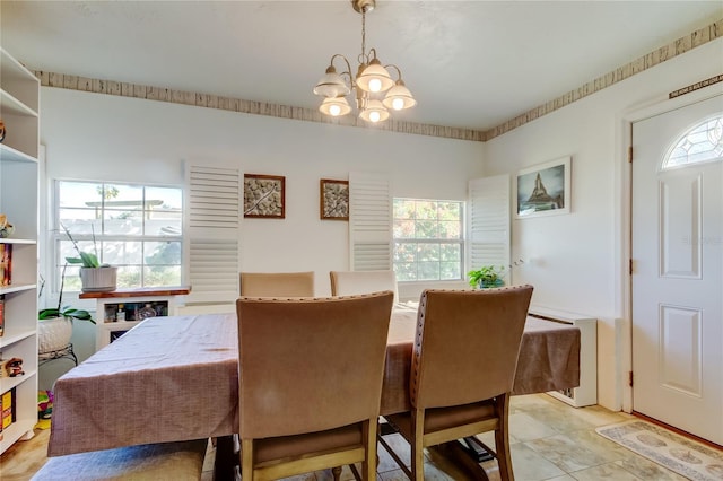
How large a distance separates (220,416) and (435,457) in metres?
1.40

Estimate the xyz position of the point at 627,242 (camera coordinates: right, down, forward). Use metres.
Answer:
(1.97, 0.01, 2.59)

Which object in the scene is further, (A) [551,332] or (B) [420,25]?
(B) [420,25]

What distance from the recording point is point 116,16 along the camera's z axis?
205cm

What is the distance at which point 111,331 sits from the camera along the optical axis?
247 centimetres

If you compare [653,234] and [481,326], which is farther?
[653,234]

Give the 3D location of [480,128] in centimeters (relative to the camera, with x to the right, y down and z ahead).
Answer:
(136, -129, 401)

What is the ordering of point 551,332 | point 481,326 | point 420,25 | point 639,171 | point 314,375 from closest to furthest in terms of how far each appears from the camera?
point 314,375 → point 481,326 → point 551,332 → point 420,25 → point 639,171

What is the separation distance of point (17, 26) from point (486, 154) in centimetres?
410

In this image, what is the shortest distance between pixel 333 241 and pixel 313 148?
0.93m

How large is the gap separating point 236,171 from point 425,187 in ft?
6.48

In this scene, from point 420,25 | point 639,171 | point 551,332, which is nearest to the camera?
point 551,332

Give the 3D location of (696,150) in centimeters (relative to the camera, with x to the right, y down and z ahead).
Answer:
(211, -57, 221)

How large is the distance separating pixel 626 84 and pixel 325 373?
2.97 meters

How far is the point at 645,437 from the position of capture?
2.23 m

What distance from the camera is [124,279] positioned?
2961mm

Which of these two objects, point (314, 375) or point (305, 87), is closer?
point (314, 375)

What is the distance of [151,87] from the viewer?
9.71ft

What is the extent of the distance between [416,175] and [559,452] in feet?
8.88

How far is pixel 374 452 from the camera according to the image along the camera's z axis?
132cm

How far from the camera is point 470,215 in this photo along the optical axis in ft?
13.3

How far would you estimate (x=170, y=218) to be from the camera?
3.09 meters

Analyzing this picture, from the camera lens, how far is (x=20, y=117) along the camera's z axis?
2225 millimetres
